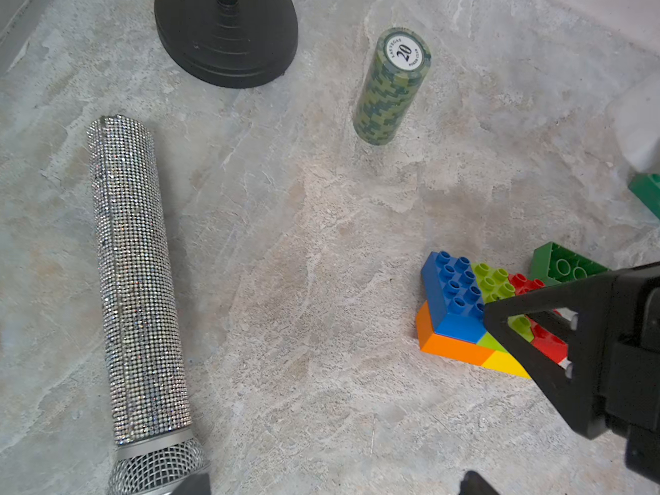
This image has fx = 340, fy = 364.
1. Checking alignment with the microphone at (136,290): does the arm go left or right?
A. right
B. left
B
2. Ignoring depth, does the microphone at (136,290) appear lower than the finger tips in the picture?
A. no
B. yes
A
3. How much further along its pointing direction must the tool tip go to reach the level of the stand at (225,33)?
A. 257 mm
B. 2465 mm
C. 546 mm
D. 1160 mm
A
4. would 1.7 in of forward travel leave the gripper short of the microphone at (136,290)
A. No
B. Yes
B
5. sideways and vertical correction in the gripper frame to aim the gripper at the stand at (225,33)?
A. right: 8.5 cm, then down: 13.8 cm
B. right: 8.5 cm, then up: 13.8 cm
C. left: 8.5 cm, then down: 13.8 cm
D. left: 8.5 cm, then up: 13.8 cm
D
